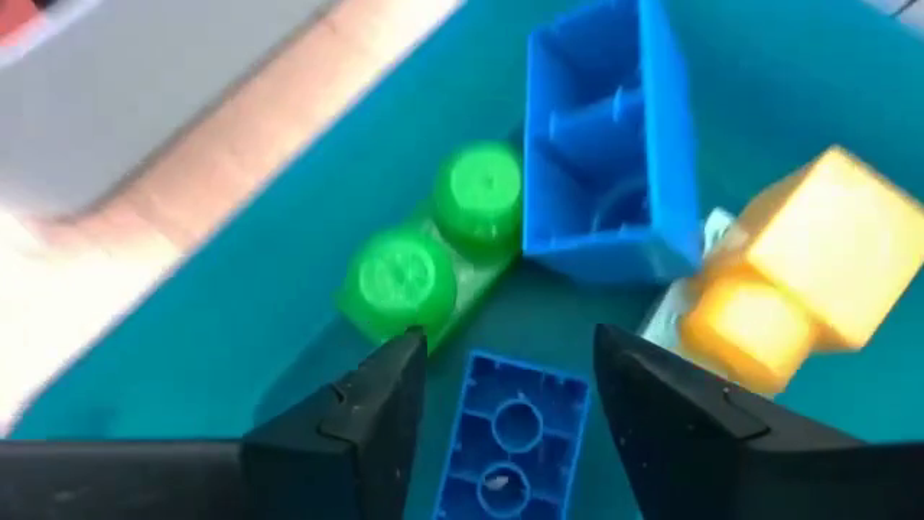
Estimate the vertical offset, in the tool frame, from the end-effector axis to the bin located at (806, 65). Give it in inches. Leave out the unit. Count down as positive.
-2.4
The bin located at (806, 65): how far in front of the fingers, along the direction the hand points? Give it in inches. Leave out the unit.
1.4
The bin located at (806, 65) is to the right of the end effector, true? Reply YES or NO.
YES
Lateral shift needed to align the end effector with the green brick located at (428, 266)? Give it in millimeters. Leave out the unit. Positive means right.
-19
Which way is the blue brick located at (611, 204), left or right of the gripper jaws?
right
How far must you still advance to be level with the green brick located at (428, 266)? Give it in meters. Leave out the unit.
0.015
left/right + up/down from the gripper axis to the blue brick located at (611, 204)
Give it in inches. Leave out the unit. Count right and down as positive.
(1.3, -0.9)
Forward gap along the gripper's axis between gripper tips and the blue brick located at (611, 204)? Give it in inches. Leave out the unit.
1.5
